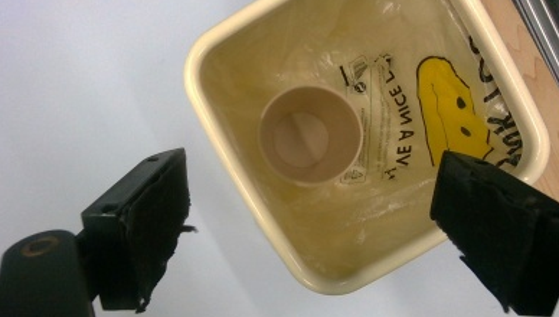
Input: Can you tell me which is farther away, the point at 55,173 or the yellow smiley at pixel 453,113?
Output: point at 55,173
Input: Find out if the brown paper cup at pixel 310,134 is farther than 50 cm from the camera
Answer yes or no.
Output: No.
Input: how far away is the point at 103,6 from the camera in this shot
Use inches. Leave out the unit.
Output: 11.5
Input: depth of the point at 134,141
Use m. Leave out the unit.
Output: 0.298
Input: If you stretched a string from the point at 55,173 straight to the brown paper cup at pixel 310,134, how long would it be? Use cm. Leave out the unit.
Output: 24.3
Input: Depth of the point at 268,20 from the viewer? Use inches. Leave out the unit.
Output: 6.7
